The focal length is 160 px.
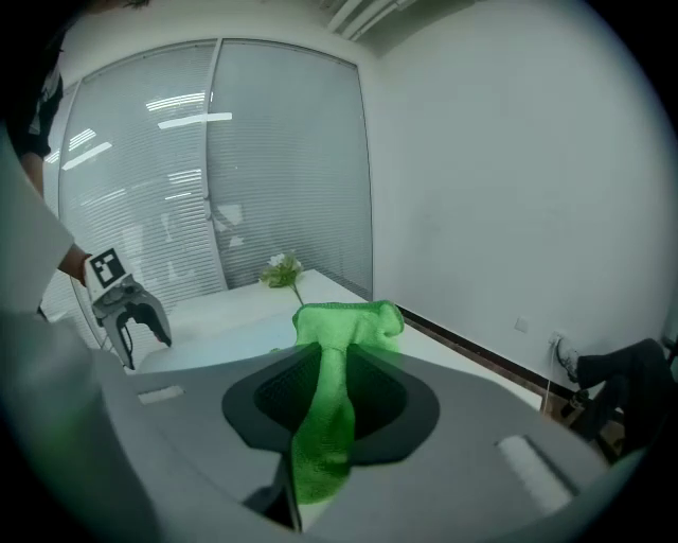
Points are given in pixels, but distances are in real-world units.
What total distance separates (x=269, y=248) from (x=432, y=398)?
3.085 feet

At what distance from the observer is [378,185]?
1090mm

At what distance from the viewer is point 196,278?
2.250 ft

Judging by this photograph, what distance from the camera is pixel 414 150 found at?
0.85 metres

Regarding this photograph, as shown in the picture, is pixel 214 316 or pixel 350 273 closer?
pixel 214 316

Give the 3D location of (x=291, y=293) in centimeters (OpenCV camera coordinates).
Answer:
(-15.4, 8.3, 51.6)

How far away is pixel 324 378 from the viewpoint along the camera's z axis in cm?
10.0

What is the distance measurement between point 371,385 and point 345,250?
1082 millimetres

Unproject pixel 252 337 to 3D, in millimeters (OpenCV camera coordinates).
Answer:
(-185, 151, 307)

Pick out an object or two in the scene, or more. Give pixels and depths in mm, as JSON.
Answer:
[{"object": "cloth", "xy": [337, 340], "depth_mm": 108}]

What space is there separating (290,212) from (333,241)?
0.34 m

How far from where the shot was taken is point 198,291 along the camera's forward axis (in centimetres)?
70.1

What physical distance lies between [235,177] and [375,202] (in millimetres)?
940

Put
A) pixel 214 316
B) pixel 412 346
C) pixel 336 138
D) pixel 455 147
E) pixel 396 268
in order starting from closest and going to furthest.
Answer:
pixel 412 346
pixel 214 316
pixel 455 147
pixel 336 138
pixel 396 268

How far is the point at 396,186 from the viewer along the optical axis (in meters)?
1.01

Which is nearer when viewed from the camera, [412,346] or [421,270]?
[412,346]

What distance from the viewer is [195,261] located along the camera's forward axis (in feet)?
2.19

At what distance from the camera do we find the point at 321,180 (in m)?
0.92
